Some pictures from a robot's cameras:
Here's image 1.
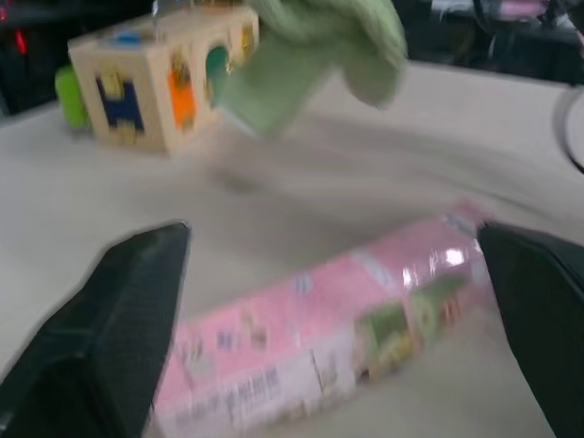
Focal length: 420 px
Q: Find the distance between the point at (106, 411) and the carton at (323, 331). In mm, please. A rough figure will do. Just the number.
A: 161
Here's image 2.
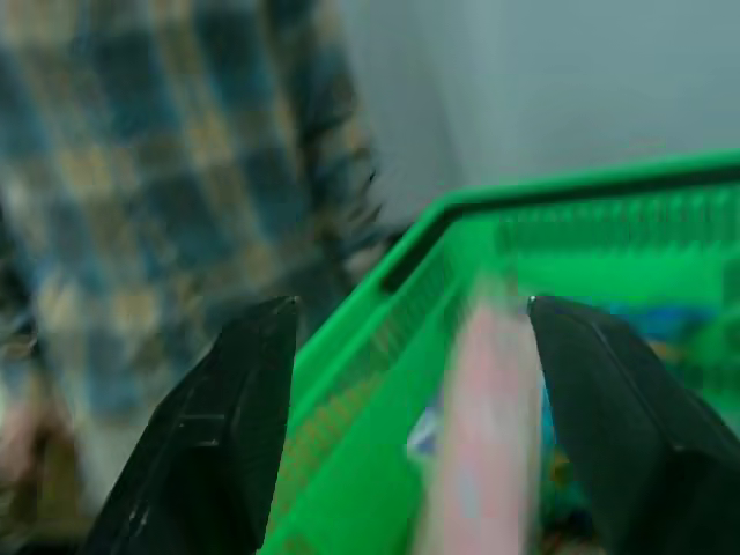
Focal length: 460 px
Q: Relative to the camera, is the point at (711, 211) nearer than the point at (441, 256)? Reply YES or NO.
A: YES
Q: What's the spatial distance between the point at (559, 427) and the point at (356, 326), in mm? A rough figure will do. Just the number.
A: 259
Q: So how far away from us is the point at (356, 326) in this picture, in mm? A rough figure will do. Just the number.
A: 341
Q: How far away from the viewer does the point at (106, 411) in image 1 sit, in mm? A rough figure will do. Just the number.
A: 63
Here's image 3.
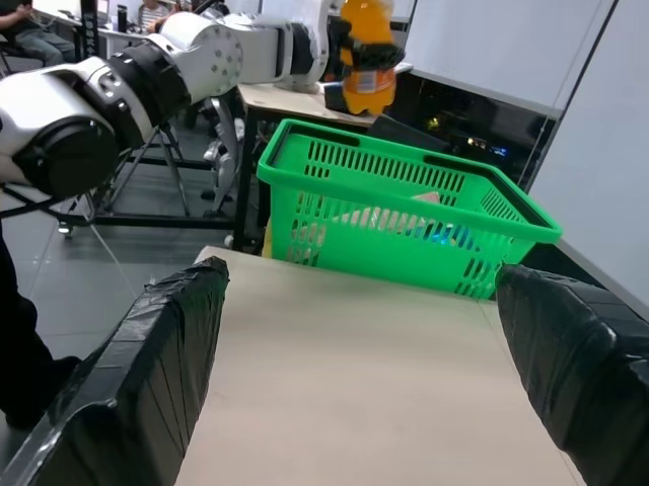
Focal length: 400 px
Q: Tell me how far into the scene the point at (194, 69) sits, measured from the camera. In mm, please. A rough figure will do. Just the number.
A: 305
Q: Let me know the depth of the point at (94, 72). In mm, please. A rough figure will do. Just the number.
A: 273
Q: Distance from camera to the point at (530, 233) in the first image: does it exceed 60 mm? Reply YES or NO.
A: YES
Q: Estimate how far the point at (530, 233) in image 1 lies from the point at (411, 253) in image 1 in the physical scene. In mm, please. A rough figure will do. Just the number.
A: 177
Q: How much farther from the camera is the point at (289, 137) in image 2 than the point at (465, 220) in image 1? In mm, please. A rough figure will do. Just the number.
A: 269
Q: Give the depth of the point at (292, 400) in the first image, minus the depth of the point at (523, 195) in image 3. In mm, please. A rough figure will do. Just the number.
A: -381
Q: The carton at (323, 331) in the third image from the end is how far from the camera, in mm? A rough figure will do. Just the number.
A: 215
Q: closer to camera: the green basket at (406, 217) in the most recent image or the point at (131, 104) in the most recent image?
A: point at (131, 104) in the most recent image
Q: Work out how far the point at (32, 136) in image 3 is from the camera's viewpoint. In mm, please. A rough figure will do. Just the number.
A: 241
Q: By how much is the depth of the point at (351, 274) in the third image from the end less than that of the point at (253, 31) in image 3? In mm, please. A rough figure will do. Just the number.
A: 84
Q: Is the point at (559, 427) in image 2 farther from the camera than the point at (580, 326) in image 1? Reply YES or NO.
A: YES
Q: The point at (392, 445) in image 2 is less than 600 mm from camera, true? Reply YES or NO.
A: YES
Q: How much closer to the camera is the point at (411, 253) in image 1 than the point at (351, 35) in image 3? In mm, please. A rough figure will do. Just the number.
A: 120
